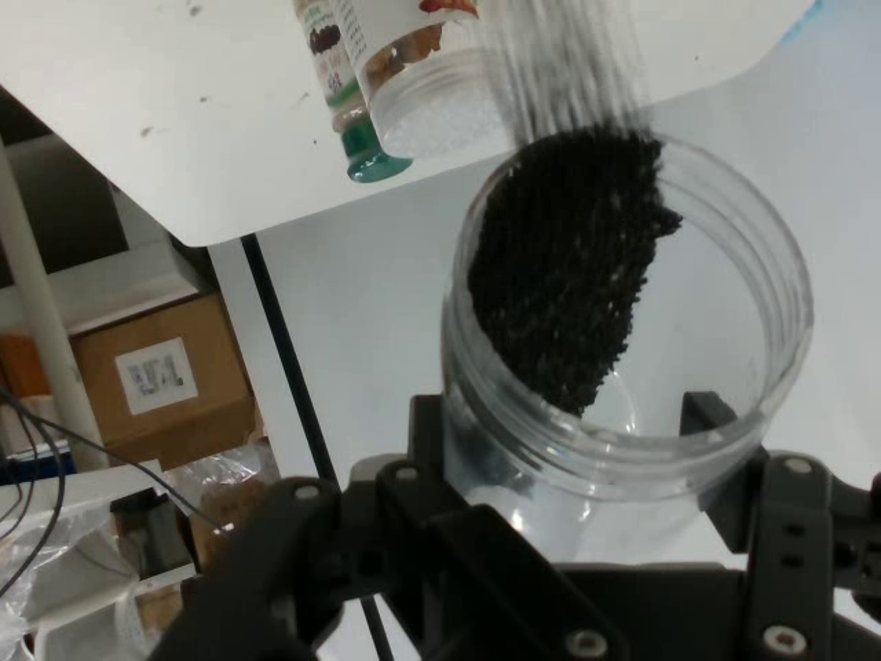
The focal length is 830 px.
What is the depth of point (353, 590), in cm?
13.8
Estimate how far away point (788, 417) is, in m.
1.059
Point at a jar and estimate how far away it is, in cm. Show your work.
Position in the image: (415, 48)
Opposite edges: (360, 82), (484, 58)
Size in the image = sqrt((484 - 360)^2 + (82 - 58)^2) = 126 px
Actual size ≈ 5.3 cm
Distance from the camera = focal length * actual size / size in the image = 830 * 5.3 / 126 = 34.9 cm
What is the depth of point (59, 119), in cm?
48.1
